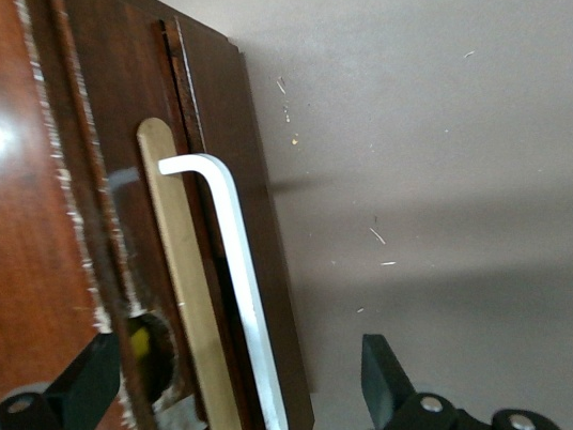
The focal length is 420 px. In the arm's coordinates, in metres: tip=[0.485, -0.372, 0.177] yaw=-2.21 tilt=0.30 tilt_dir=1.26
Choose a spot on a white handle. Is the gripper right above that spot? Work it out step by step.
White handle: at (207, 166)
Spot straight below the gripper: (263, 308)
Offset right in the picture: about -0.024 m
Offset up in the picture: about 0.067 m
Picture right, in the arm's axes = (cos(yaw), sin(yaw)) = (cos(-2.21), sin(-2.21)) = (-0.597, -0.803)
Picture up, in the arm's axes = (-sin(yaw), cos(yaw)) = (0.803, -0.597)
Move = offset right * picture right + offset up * picture up = -0.024 * (-0.597, -0.803) + 0.067 * (0.803, -0.597) = (0.068, -0.021) m
Goal = tip + move = (0.485, -0.372) + (0.068, -0.021) = (0.553, -0.393) m
Length of the move = sqrt(0.068^2 + (-0.021)^2) = 0.071 m
Lined up (within 0.02 m)? 0.071 >= 0.02, so no
